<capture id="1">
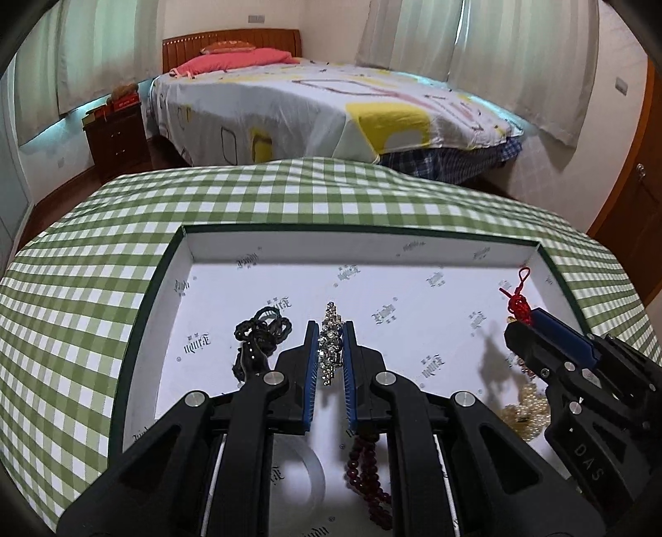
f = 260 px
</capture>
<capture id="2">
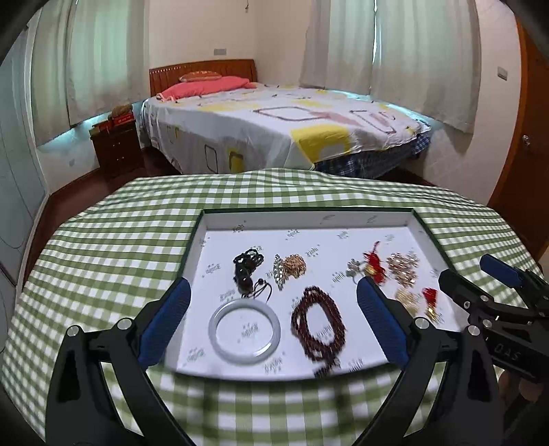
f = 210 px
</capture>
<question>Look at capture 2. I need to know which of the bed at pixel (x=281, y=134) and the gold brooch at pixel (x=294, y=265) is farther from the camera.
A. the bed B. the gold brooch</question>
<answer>A.</answer>
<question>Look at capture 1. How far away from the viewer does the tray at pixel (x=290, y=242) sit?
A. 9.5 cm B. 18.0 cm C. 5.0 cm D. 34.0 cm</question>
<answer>B.</answer>
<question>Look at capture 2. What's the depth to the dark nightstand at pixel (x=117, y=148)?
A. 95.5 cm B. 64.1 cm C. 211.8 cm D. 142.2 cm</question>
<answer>D.</answer>
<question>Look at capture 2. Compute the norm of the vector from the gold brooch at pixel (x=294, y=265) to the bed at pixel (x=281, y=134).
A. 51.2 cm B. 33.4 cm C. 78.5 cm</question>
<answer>B.</answer>
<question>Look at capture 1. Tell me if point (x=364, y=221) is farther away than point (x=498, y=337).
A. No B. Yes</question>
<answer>B.</answer>
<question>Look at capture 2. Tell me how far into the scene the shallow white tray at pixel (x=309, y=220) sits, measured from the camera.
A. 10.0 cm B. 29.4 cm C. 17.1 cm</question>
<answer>B.</answer>
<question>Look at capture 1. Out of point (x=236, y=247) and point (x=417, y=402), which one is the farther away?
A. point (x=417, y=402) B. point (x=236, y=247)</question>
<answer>B.</answer>
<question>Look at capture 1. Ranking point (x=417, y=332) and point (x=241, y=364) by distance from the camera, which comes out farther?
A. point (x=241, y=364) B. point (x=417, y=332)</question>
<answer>B.</answer>
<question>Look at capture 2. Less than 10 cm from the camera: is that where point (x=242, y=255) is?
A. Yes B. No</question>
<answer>B.</answer>
